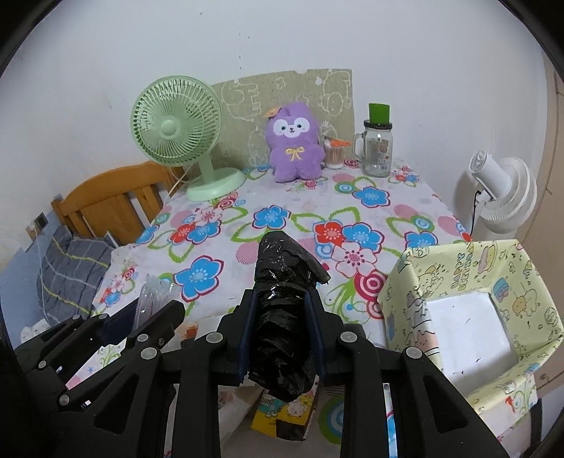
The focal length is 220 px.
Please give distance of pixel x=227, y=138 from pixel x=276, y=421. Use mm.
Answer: Roughly 673mm.
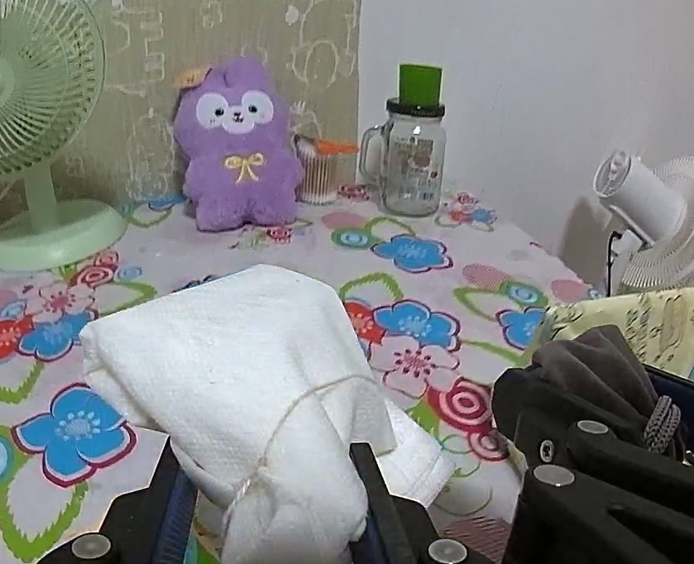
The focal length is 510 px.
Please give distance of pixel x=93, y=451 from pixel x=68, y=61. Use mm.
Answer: Roughly 334mm.
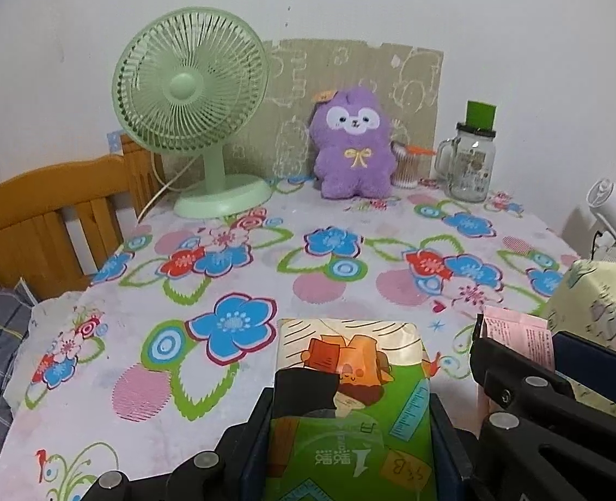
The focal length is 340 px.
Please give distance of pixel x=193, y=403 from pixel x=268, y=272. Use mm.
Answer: Roughly 178mm.
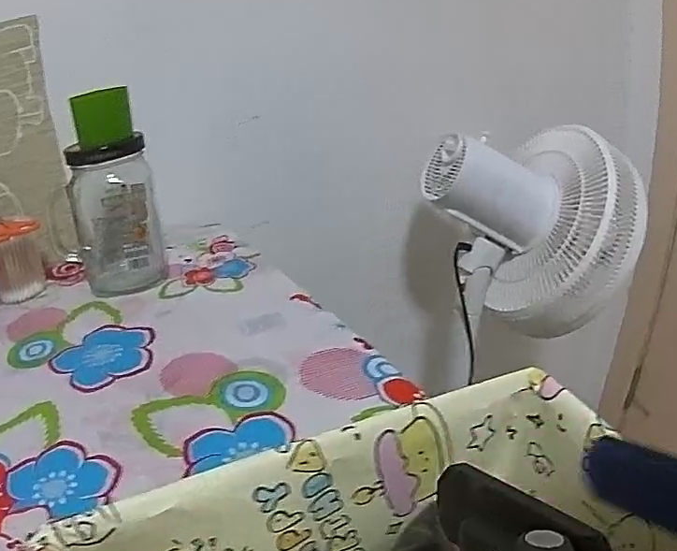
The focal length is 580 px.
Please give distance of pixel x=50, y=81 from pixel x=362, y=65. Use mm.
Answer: Roughly 376mm.
